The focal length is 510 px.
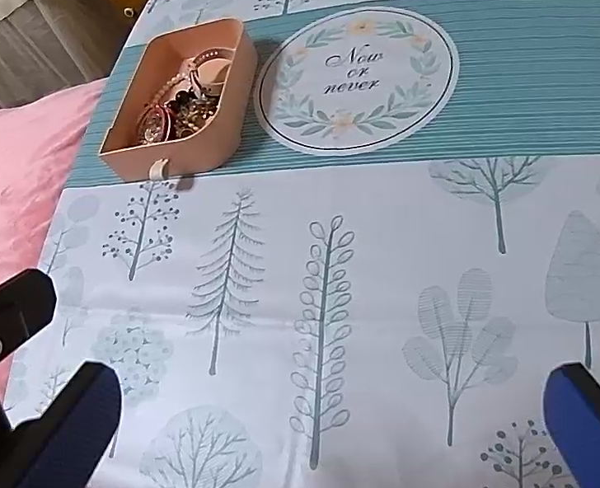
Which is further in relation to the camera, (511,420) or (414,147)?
(414,147)

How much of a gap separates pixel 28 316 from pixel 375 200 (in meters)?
0.301

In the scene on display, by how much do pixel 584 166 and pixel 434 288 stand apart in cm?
15.7

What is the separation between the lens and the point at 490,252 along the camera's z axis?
343 millimetres

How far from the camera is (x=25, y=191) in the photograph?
2.503 ft

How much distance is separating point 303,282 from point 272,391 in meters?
0.086

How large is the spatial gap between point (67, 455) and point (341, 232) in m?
0.316

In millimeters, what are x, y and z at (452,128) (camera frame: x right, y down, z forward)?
(127, -97, 402)

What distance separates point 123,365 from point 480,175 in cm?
33.0

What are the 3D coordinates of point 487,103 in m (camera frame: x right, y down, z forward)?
(0.161, -0.121, 0.403)

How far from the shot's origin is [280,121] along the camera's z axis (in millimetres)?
466

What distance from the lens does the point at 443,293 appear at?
342mm

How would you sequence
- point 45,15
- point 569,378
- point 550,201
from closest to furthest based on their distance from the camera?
1. point 569,378
2. point 550,201
3. point 45,15

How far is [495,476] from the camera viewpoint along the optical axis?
10.81 inches

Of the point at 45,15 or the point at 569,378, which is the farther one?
the point at 45,15

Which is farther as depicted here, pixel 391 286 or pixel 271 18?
pixel 271 18

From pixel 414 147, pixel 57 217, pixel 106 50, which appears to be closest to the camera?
pixel 414 147

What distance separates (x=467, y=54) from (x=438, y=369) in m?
0.296

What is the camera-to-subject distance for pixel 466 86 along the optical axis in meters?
0.418

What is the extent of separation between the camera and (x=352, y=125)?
0.437m

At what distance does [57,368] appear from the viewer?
0.420m

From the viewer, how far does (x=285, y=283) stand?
0.386m

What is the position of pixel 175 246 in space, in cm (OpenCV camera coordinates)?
(-11.1, 0.2, 43.8)
